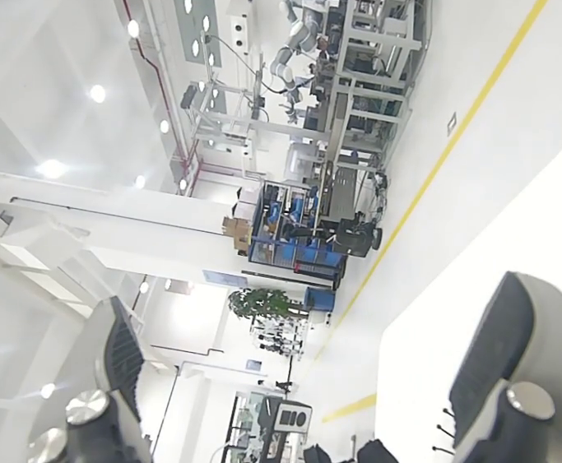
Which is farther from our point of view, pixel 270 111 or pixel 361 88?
pixel 270 111

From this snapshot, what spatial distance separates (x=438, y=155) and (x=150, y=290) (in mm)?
6168

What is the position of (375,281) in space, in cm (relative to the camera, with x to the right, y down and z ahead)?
(99.7, 54.5, 375.3)

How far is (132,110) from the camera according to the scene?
6.37 metres

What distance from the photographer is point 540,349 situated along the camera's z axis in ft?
0.24

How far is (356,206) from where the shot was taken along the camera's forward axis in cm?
459.8

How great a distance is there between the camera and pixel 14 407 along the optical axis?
5077 mm

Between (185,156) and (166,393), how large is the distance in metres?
4.46

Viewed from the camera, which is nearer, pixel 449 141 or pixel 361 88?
pixel 449 141

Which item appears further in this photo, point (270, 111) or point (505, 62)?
point (270, 111)

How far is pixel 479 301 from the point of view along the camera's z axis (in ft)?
1.52

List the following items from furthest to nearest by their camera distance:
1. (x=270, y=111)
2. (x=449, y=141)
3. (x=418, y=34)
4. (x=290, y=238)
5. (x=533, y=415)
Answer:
(x=290, y=238) > (x=270, y=111) > (x=418, y=34) > (x=449, y=141) > (x=533, y=415)

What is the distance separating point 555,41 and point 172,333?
6979 mm

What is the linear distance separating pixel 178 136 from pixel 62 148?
6.996ft

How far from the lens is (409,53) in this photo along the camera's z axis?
3.69 m

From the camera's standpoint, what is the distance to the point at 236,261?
5267mm

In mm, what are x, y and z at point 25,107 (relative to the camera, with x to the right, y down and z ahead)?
(-3021, -1435, 4746)

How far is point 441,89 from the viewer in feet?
9.72

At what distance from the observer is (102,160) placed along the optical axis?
19.392 feet

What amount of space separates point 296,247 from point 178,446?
439.2 cm

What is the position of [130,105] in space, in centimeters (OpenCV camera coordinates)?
(-239.0, -196.4, 627.4)

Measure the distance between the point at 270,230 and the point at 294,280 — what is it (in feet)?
2.79

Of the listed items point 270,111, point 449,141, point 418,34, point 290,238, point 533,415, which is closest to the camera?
point 533,415
